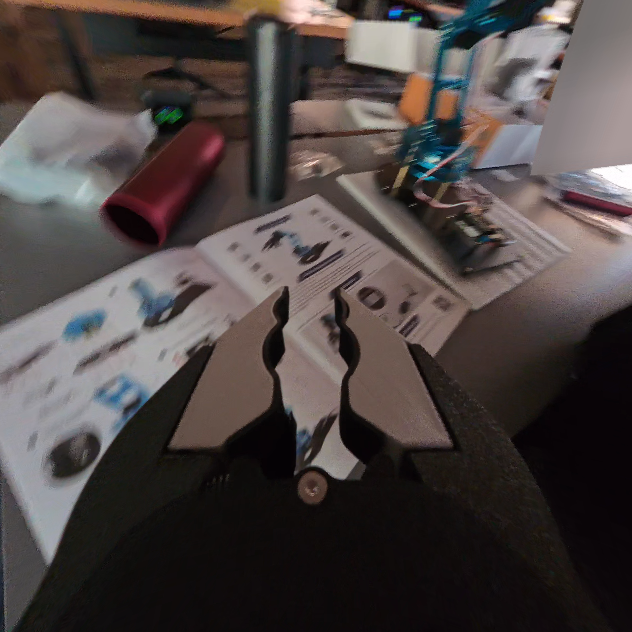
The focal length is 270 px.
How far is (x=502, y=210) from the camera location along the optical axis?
494 mm

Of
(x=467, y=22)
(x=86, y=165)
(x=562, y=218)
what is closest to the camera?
(x=86, y=165)

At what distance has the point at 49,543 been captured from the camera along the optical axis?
0.163 meters

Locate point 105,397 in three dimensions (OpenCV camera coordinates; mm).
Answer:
(-167, 65, 210)

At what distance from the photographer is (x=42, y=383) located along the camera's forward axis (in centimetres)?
20.9

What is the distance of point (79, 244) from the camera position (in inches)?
11.46

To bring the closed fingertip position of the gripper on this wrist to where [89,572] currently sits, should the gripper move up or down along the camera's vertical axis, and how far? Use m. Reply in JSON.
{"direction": "down", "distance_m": 0.057}

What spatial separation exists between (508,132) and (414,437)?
722mm

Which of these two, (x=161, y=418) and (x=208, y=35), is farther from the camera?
(x=208, y=35)

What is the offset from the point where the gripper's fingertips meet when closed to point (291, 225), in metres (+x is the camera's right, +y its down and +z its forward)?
(-0.035, -0.112, 0.218)

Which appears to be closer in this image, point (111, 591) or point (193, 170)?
point (111, 591)

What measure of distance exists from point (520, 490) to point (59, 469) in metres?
0.263

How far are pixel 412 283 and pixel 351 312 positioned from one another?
263 mm

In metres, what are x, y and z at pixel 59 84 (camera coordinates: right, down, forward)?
(-1.872, -1.692, 1.935)

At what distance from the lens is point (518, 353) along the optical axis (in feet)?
1.022

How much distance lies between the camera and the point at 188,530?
1.80 inches

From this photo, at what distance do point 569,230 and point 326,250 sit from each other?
0.493 meters

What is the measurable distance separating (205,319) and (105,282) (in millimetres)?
107

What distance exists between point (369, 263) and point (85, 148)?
1.186ft

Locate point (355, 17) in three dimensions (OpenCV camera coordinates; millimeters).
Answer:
(424, -3170, 2814)

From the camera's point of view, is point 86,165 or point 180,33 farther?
point 180,33

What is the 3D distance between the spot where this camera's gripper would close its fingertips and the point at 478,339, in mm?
254

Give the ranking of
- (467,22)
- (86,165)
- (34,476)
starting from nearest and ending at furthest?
1. (34,476)
2. (86,165)
3. (467,22)

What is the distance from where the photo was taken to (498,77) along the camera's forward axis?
71.9cm

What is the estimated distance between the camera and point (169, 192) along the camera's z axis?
0.294m

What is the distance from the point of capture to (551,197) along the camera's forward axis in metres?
0.571

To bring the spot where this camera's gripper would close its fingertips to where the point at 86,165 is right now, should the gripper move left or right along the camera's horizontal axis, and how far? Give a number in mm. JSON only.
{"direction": "left", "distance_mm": 256}
